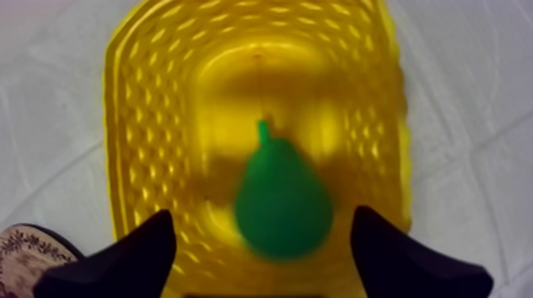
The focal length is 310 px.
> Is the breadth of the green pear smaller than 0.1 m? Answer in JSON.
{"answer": true}
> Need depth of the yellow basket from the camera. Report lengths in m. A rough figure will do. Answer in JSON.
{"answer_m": 0.18}
